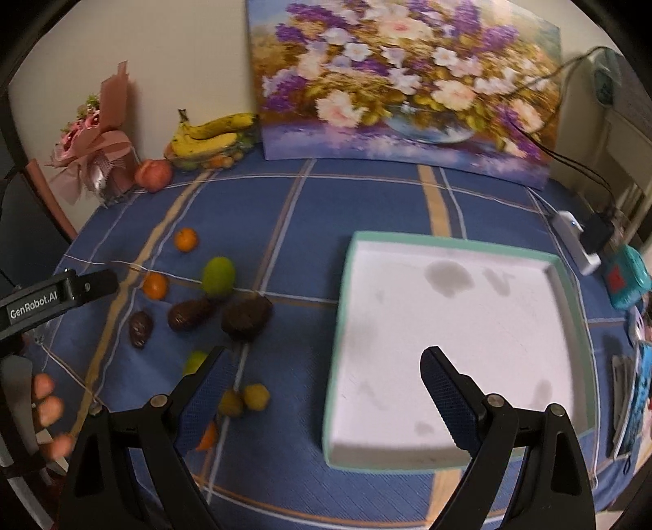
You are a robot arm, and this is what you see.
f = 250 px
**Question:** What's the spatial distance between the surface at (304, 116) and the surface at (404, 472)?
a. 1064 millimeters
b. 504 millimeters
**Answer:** b. 504 millimeters

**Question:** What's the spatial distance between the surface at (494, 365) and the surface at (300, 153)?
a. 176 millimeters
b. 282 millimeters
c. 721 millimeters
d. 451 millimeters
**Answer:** d. 451 millimeters

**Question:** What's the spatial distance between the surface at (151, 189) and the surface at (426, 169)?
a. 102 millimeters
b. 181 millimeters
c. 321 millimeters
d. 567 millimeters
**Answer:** d. 567 millimeters

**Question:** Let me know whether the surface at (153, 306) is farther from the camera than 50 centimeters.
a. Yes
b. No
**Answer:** b. No

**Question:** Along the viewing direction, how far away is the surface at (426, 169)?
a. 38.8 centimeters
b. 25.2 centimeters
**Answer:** a. 38.8 centimeters

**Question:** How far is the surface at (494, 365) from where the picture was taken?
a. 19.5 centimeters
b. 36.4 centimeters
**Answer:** a. 19.5 centimeters

